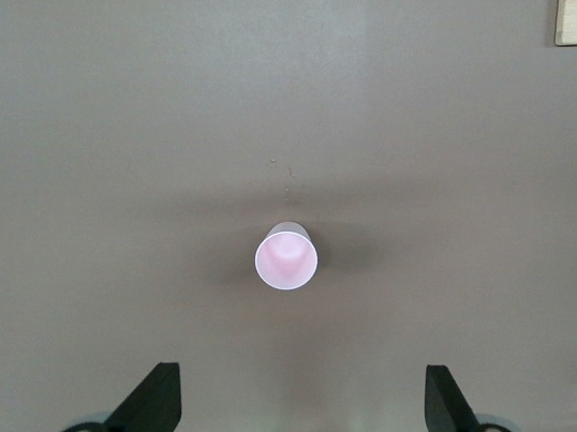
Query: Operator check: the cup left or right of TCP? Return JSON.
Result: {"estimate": "left"}
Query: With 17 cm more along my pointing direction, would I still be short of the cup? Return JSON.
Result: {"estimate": true}
